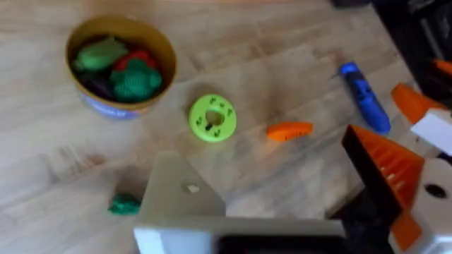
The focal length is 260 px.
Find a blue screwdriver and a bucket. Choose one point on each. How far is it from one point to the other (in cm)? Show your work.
Blue screwdriver: pixel (365, 97), depth ≈ 68.7 cm
Bucket: pixel (120, 63), depth ≈ 37.4 cm
Difference in the image plane ≈ 52.8 cm
Depth difference = 68.7 − 37.4 = 31.3 cm
Distance = √(difference in the image plane² + depth difference²) = √(52.8² + 31.3²) = 61.4 cm
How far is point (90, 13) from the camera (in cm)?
46.3
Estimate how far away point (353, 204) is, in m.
0.596
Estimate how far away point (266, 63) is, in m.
0.608
